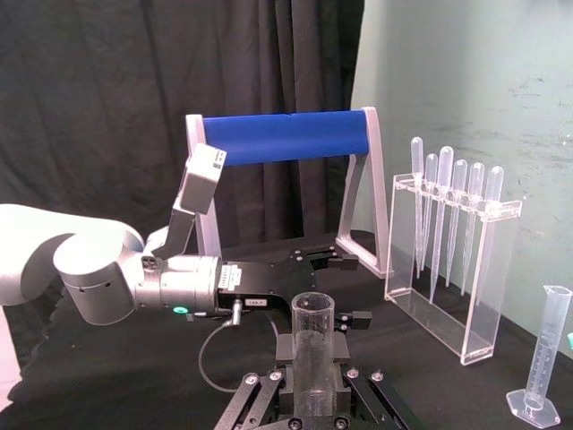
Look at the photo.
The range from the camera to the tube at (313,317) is 5.6 in.
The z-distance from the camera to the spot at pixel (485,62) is 30.9 in.
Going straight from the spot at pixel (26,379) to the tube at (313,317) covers 17.8 in.
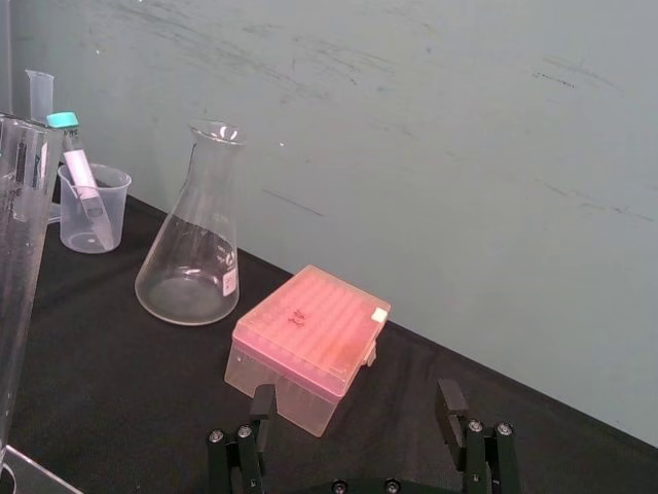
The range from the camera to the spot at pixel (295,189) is 27.7 in.
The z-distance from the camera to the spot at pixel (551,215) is 22.7 in.
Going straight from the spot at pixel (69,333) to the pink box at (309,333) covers 6.8 in.
